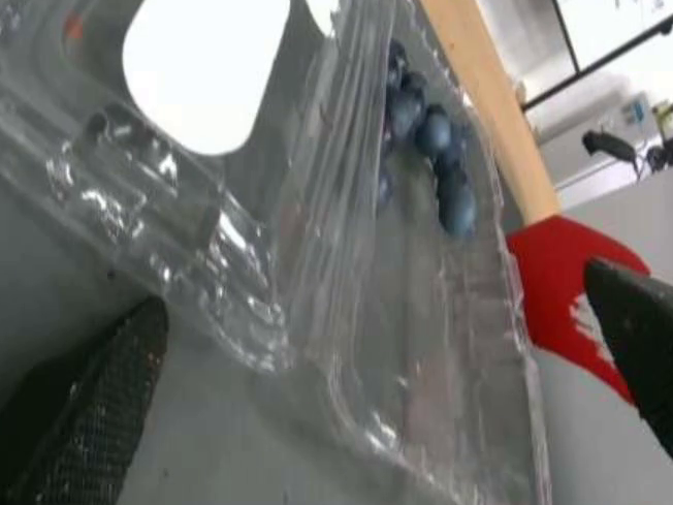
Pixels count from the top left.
How far is the point at (65, 408) from the white label at (226, 69), in metres?
=> 0.083 metres.
Estimate the distance from the camera to the white label at (226, 69). Use metres.
=> 0.138 metres.
What's the camera's distance to the point at (82, 28), in metres?
=> 0.124 metres.
Estimate the true distance between the point at (551, 12) and the point at (82, 28). Use metres.
=> 3.014 metres.
quick check: the point at (141, 38) or the point at (551, 12) closer to cam?
=> The point at (141, 38).
Please tell me the depth of the point at (315, 278) as seen from the camera. Use metres.
=> 0.177 metres.
How far is it from the point at (669, 223) over to the point at (315, 278), in metres?
=> 0.276 metres.
